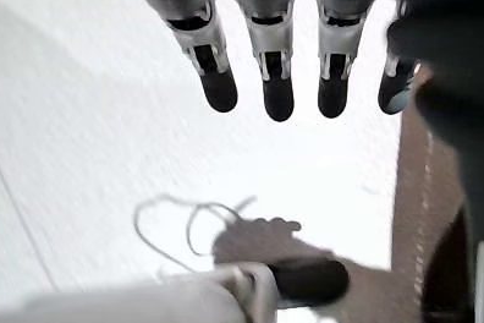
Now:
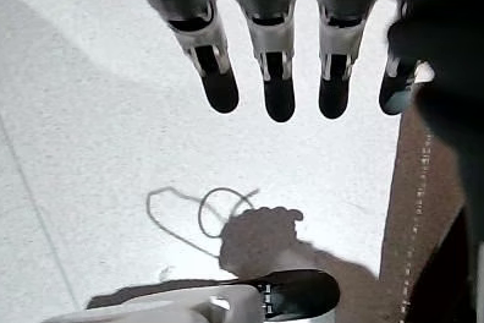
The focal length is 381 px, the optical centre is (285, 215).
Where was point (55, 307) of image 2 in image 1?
hidden
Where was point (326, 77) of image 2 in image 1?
on the gripper
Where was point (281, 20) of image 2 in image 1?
on the gripper
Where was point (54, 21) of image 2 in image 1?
[29, 15]
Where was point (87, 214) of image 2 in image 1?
[72, 211]
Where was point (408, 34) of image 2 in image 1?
on the gripper
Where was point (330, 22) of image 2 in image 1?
on the gripper
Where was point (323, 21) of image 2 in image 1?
on the gripper
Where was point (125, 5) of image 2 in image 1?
out of view
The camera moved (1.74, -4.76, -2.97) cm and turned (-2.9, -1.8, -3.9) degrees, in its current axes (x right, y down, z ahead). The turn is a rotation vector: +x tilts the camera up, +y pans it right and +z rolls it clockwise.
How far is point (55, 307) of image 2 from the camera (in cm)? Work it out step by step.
In image 1: hidden, so can't triangulate
Estimated depth ≈ 51.1 cm
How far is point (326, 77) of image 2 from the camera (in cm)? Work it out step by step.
In image 1: it moves with the camera, so can't triangulate
Estimated depth ≈ 17.4 cm
